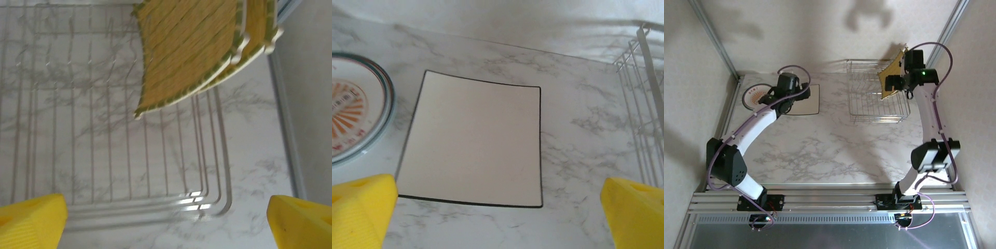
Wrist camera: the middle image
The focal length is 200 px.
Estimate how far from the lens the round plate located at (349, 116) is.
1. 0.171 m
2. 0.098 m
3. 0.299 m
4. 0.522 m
3. 0.299 m
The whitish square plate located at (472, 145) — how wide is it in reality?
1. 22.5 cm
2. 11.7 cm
1. 22.5 cm
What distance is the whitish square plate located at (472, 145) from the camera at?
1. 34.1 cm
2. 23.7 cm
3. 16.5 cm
1. 34.1 cm
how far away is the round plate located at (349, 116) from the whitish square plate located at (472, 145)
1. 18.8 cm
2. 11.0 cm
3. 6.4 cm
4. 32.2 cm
1. 18.8 cm
